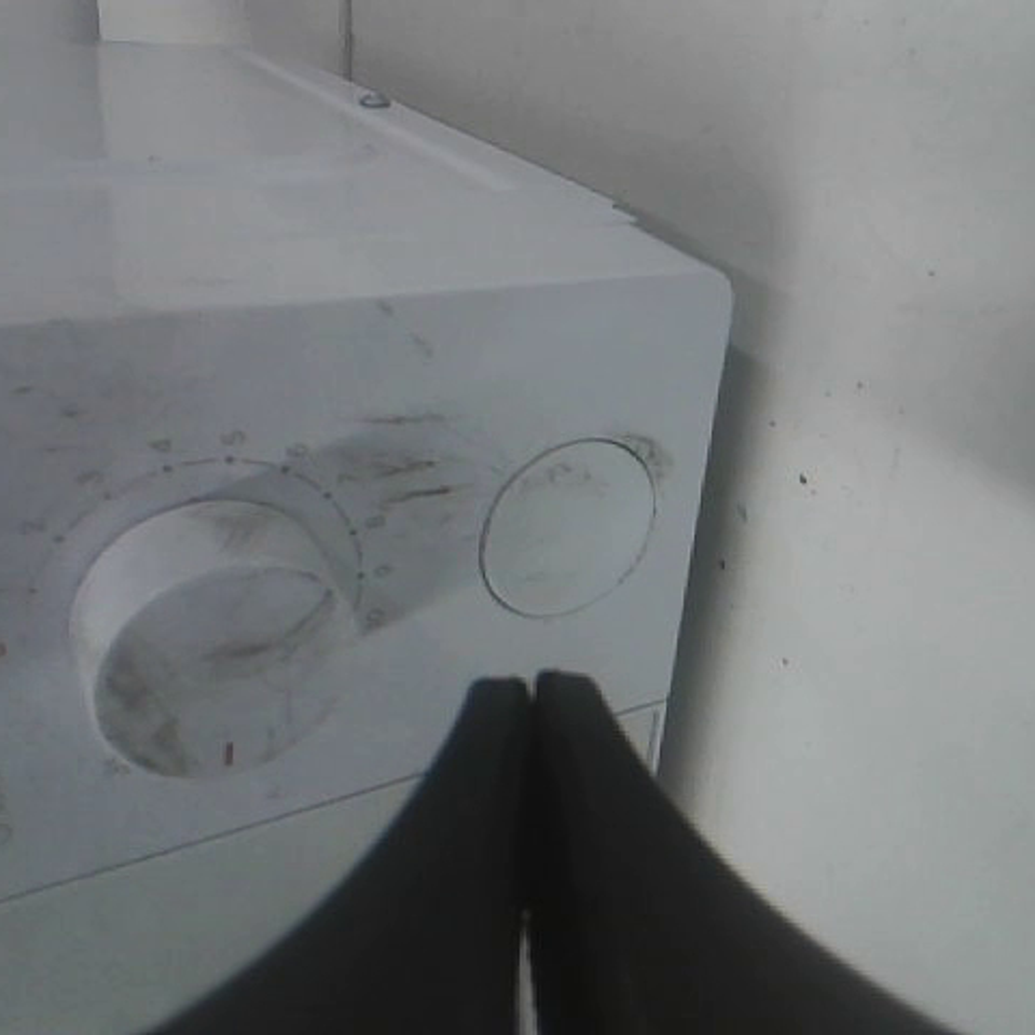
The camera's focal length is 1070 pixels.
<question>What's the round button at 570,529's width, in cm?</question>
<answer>3.6 centimetres</answer>
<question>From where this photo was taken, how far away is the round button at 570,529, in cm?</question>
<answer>19.1 centimetres</answer>
